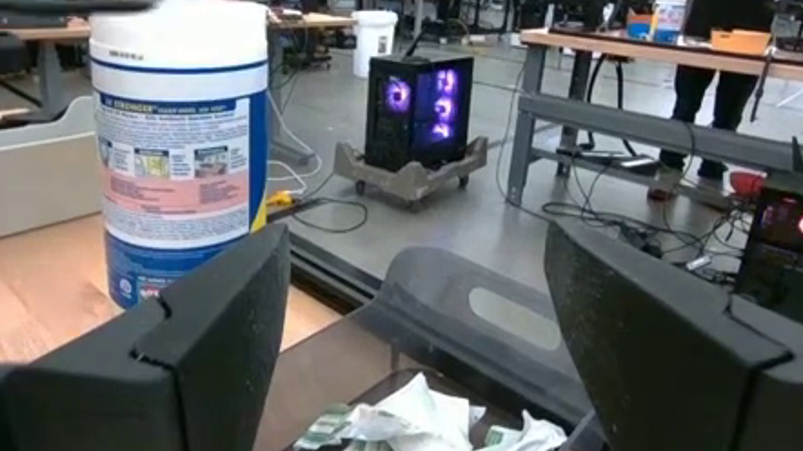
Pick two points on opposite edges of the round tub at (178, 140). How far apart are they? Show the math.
True size ≈ 10.6 cm
Opposite edges: (98, 155), (269, 140)
Size in pixels = √((269 - 98)² + (155 - 140)²) = 172 px
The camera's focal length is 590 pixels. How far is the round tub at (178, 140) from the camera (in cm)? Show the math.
Distance from the camera = focal length × true size / size in pixels = 590 × 10.6 / 172 = 36.4 cm
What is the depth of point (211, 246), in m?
0.383
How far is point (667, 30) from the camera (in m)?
2.007
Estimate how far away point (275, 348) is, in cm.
9.4
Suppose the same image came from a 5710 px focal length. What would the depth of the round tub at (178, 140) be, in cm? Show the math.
Distance from the camera = focal length × true size / size in pixels = 5710 × 10.6 / 172 = 351.9 cm
